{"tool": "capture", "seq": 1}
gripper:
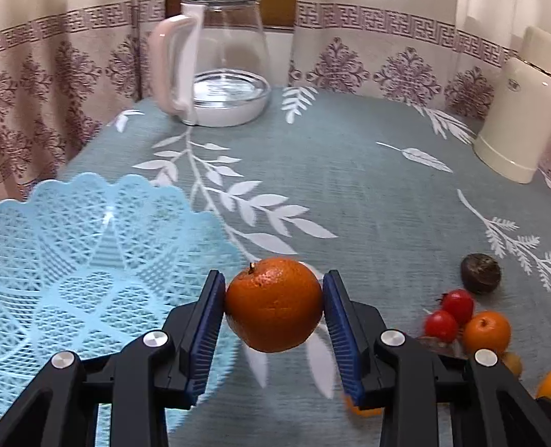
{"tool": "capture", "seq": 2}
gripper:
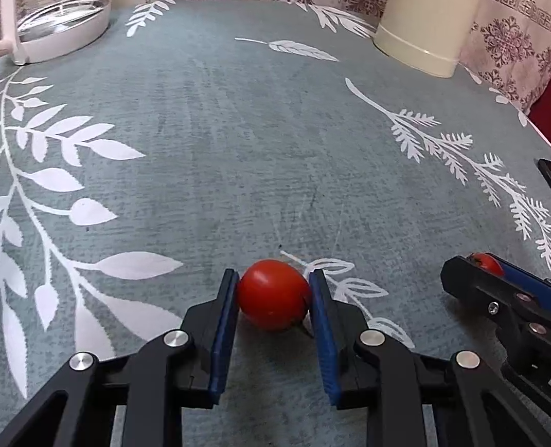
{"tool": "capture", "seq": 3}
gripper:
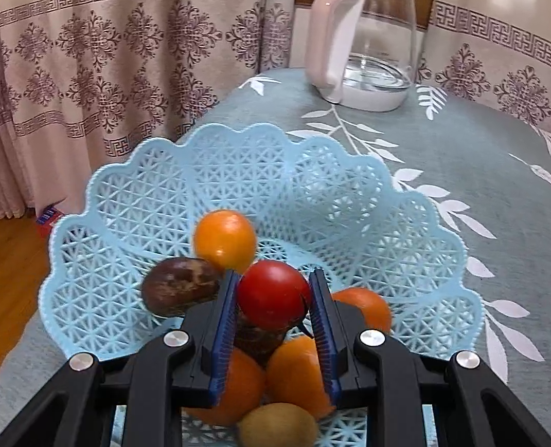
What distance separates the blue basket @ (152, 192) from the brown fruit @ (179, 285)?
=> 7.5 cm
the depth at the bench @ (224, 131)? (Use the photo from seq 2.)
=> 20.3 cm
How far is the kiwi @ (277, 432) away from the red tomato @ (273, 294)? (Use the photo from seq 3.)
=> 5.1 cm
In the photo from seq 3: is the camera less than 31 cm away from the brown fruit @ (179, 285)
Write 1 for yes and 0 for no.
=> 1
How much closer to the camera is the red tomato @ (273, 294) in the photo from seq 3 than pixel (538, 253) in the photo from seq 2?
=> 6.6 cm
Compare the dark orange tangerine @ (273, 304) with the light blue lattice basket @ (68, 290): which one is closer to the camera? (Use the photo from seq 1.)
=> the dark orange tangerine
